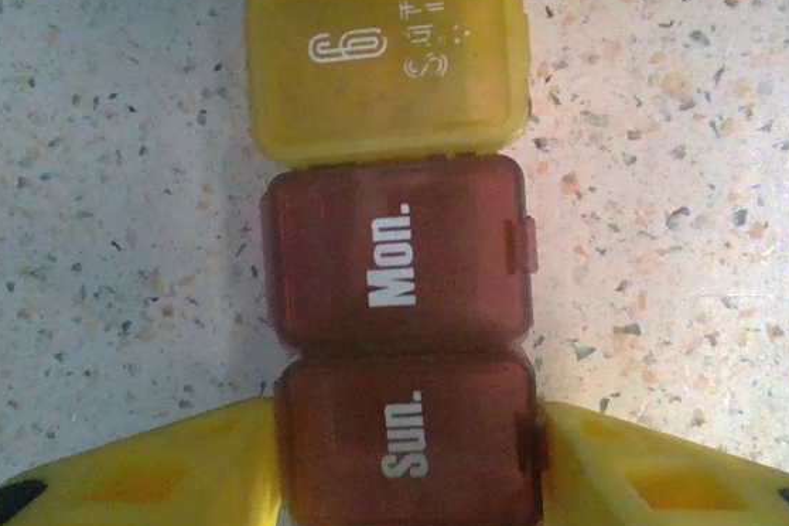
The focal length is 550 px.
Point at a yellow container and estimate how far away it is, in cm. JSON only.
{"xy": [388, 53], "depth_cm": 7.9}
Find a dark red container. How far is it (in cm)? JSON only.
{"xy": [400, 258], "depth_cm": 8.2}
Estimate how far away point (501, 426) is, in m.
0.081
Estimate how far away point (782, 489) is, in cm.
6.2
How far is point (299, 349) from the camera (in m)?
0.085
